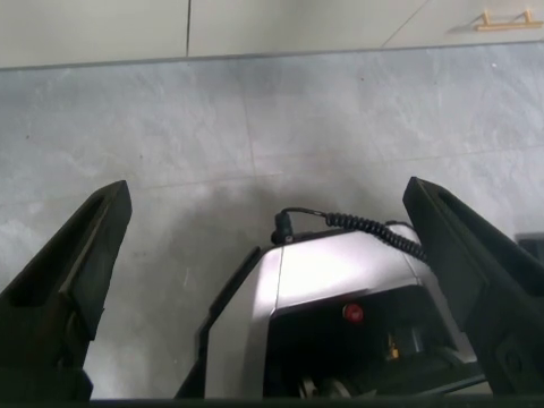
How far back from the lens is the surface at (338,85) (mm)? Close to 886 mm.
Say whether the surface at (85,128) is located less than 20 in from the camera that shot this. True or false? false
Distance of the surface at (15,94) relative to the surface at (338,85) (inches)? Somewhere around 27.3 in.
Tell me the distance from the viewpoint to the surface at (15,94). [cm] I'd say 70.3 cm.
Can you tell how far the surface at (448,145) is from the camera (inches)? Somewhere near 36.9 in.
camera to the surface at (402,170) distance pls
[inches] Depth: 35.3 in.
